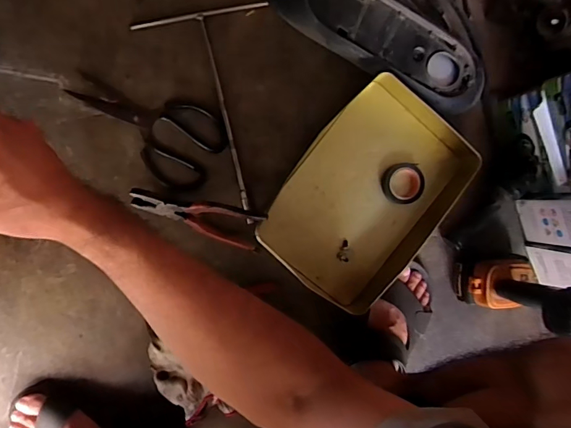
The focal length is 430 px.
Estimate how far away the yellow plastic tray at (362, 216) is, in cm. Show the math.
Edge pixels: (436, 113), (296, 278)
Real size ≈ 32.2 cm
Size in the image = sqrt((436 - 296)^2 + (278 - 113)^2) = 216 px
Distance = focal length * real size / size in the image = 430 * 32.2 / 216 = 64.1 cm
